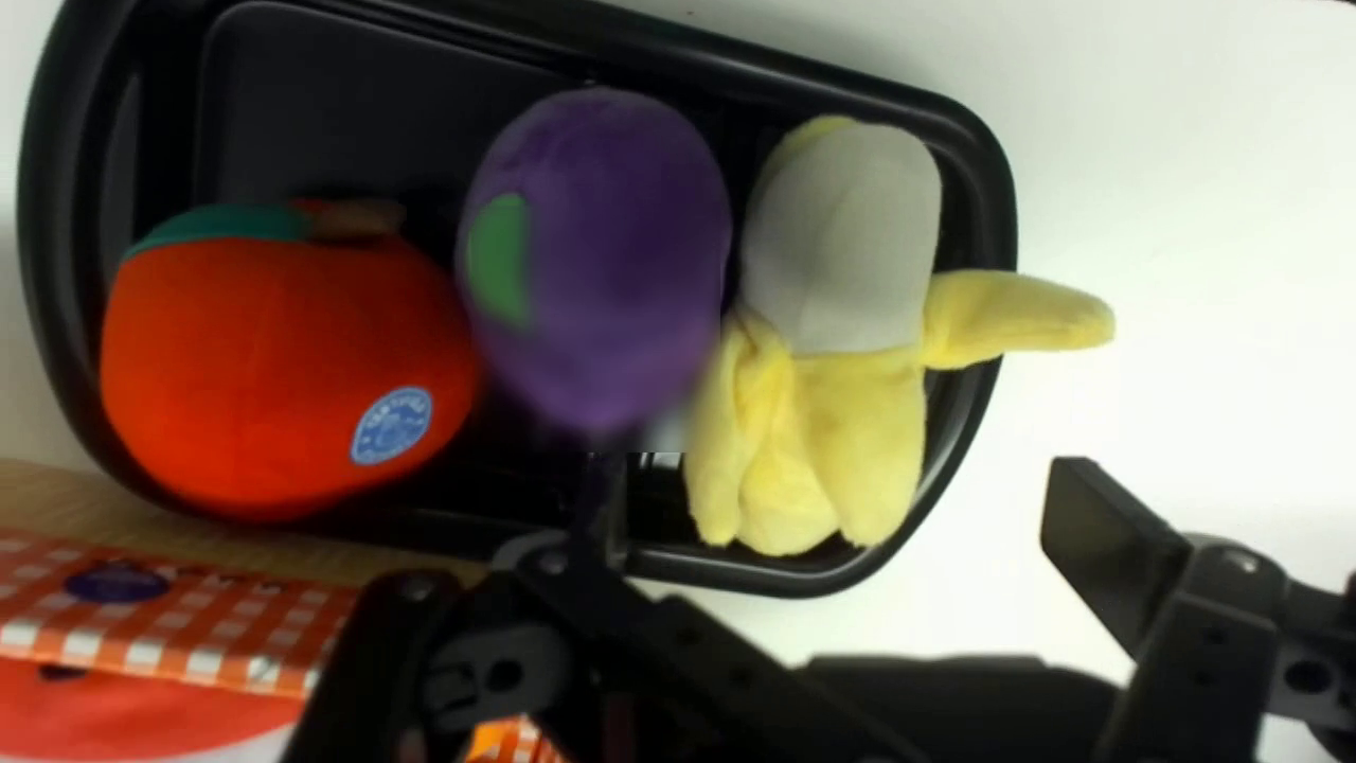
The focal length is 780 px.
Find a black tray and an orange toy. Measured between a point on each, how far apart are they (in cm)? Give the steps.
Black tray: at (805, 71), depth ≈ 19.8 cm
Orange toy: at (275, 360), depth ≈ 16.0 cm
Offset in the image plane ≈ 13.7 cm
Depth offset = 19.8 - 16.0 = 3.8 cm
Total distance = √(offset in the image plane² + depth offset²) = √(13.7² + 3.8²) = 14.2 cm
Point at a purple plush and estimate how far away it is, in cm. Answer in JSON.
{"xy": [604, 255], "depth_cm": 16.1}
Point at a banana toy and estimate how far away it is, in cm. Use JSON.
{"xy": [837, 424], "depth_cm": 18.5}
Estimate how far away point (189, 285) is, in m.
0.160
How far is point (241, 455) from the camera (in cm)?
16.4
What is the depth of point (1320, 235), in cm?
26.3
